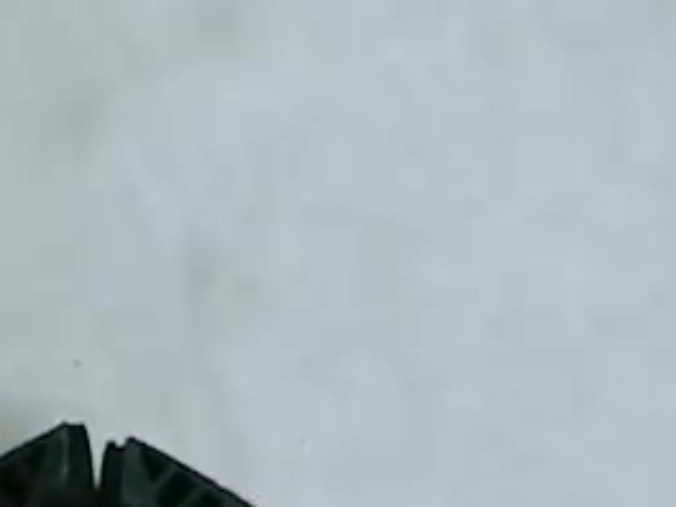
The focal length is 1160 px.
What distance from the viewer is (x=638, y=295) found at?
0.523ft

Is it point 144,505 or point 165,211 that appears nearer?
point 144,505

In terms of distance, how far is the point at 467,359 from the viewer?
0.151 metres

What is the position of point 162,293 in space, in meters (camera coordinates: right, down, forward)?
(-0.021, 0.005, 0.138)

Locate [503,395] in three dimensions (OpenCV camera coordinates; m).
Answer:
(0.021, 0.018, 0.152)

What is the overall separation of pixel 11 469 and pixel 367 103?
64 millimetres

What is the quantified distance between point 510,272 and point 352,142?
26 mm

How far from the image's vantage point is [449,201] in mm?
151

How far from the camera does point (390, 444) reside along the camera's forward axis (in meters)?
0.147

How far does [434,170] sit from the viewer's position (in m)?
0.151

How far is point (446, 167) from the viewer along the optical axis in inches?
5.96

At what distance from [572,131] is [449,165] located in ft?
0.057

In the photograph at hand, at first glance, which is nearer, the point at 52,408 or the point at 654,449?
the point at 52,408

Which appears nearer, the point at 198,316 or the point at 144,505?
the point at 144,505

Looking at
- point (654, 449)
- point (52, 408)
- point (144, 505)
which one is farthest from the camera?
point (654, 449)

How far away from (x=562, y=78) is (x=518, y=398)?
0.041 m

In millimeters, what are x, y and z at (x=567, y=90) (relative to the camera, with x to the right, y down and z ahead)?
(29, -21, 158)

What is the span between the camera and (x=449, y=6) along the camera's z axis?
0.153m

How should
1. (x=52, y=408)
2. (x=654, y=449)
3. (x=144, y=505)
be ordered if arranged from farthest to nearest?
(x=654, y=449) → (x=52, y=408) → (x=144, y=505)

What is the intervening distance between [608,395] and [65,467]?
74 mm

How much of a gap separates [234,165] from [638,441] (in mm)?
64

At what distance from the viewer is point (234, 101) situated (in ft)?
0.468

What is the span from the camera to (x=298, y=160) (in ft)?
0.475
